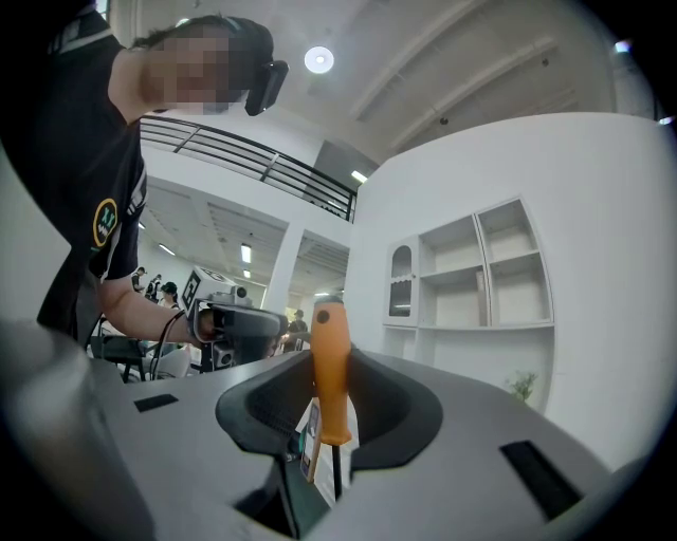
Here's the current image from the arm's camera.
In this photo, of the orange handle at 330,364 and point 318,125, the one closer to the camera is the orange handle at 330,364.
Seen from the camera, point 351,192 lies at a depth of 2.65 m.
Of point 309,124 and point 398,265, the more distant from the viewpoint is point 309,124.
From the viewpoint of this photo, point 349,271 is 2.17 m away.
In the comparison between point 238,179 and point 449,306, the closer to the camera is point 449,306.
